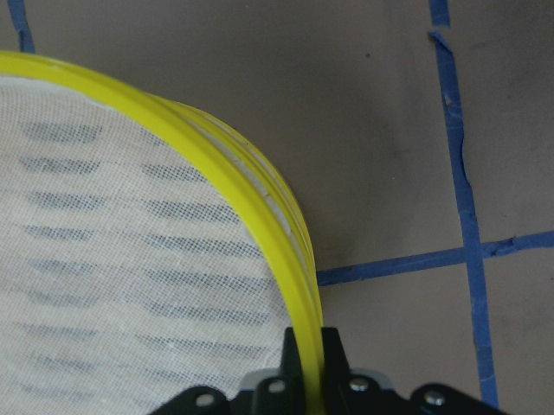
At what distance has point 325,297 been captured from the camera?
0.25m

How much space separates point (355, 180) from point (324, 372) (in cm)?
13.5

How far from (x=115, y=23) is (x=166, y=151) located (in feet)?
0.44

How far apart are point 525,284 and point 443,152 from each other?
96mm

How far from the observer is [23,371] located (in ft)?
0.56

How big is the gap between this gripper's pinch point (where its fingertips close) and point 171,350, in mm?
56

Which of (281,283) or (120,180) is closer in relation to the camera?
(281,283)

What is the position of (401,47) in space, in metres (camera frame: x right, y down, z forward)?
(0.070, -0.091, 0.230)

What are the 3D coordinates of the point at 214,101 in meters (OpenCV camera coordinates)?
(-0.038, -0.063, 0.240)

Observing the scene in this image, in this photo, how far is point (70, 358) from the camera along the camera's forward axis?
17.0 cm

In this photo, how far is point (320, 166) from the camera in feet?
0.79

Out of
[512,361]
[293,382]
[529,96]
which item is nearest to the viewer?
[293,382]

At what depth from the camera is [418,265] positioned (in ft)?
0.81

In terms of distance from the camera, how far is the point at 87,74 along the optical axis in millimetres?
121

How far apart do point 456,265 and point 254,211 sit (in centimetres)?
17.3

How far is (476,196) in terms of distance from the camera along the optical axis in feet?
0.78

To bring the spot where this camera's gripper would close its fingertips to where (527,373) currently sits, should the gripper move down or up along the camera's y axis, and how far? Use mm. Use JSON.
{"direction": "down", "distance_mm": 47}

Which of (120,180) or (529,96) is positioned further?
(529,96)

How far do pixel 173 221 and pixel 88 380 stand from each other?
0.08 meters

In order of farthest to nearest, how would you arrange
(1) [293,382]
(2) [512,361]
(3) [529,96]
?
(2) [512,361], (3) [529,96], (1) [293,382]

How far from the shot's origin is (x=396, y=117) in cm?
23.6

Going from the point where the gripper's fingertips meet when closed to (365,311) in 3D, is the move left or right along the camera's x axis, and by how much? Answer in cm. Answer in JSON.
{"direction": "right", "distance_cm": 4.3}

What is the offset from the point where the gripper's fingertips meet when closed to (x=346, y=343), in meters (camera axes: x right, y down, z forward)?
(0.032, 0.030, 0.097)

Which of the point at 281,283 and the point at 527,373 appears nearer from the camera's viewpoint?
the point at 281,283

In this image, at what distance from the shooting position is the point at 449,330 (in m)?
0.25

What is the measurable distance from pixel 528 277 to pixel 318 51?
0.606ft

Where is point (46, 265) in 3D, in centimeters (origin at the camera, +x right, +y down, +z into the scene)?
(-9.6, 2.4, 16.5)
